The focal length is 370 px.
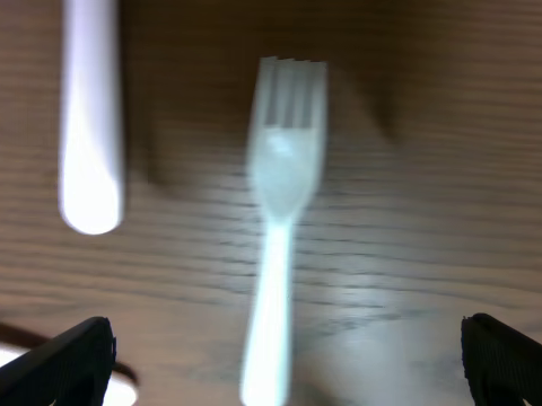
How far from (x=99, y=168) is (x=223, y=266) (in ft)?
0.20

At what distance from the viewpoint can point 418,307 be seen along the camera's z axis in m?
0.16

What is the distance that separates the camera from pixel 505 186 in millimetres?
139

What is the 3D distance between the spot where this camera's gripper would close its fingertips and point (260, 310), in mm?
72

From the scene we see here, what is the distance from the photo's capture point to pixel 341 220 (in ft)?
0.48

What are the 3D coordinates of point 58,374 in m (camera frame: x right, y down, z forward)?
(-0.044, 0.036, 0.078)

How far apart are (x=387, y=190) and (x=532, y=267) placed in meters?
0.07

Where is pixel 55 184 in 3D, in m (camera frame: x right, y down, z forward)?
(-0.084, -0.007, 0.149)

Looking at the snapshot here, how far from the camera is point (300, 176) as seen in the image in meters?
0.14

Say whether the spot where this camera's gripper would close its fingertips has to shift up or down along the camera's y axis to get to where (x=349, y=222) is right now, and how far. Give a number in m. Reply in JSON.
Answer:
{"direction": "up", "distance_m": 0.026}

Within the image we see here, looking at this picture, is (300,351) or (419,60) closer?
(419,60)

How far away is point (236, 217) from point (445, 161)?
85mm

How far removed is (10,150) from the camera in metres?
0.14

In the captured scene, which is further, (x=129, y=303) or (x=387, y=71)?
(x=129, y=303)

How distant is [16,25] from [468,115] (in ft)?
0.53

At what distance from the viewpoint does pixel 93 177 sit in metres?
0.14

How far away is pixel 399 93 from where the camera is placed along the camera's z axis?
12.9 cm

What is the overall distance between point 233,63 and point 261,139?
28 mm

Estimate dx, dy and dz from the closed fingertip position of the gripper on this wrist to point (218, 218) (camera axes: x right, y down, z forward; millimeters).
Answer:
(-26, -28, 55)

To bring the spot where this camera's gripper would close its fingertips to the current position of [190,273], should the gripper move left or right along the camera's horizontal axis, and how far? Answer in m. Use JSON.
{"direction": "left", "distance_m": 0.040}

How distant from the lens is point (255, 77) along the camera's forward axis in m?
0.13

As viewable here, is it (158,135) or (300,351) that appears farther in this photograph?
(300,351)

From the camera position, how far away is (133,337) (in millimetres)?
173

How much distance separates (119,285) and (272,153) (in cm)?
9.0

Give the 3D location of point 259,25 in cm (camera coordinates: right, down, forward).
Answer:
(-0.4, -6.0, 12.5)
